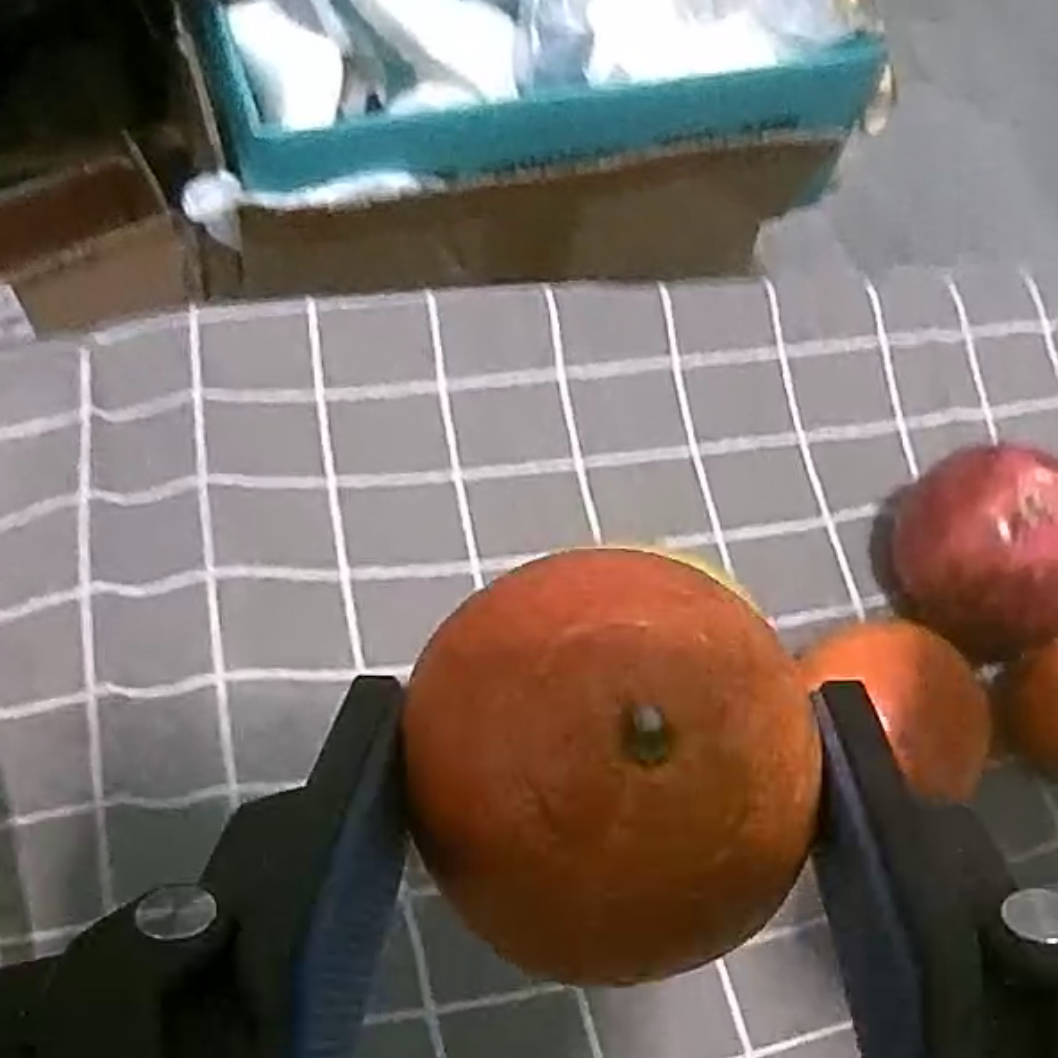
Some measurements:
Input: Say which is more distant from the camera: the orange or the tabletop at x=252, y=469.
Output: tabletop
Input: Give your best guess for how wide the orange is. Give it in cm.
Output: 3.9
